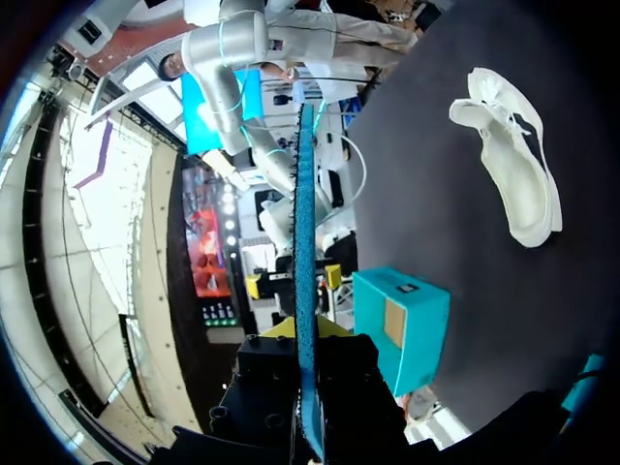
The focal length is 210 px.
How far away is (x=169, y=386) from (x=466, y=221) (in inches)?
253.28

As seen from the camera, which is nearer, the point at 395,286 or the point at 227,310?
the point at 395,286

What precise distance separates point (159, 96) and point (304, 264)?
3.520 m

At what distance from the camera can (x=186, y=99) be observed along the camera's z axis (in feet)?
3.721

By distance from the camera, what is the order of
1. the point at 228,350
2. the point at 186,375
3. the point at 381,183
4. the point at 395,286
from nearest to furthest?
the point at 395,286 → the point at 381,183 → the point at 186,375 → the point at 228,350

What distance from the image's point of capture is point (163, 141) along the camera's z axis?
4.097 m

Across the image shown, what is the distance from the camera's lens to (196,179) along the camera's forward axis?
5561 mm

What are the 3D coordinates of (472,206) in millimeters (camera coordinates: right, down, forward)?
(335, -62, 317)

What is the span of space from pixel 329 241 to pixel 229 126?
149.6 cm

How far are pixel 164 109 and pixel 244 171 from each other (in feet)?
12.052

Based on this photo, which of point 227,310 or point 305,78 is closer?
point 305,78

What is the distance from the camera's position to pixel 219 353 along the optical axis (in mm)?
5551

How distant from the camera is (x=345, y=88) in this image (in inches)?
67.80

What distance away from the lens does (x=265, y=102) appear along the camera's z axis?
332.0cm

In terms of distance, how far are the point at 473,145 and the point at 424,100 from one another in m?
0.190

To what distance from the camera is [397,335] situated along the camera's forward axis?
65.2 cm

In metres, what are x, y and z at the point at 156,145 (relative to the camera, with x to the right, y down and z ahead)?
(-4.145, -2.496, 4.052)

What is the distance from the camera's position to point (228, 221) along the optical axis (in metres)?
5.817

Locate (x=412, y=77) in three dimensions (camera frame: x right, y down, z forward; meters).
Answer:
(0.280, -0.428, 0.373)

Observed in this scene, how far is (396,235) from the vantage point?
2.133ft

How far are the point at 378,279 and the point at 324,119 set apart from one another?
13.222 feet

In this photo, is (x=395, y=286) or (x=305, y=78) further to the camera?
(x=305, y=78)

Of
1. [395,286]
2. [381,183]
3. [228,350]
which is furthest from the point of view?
[228,350]
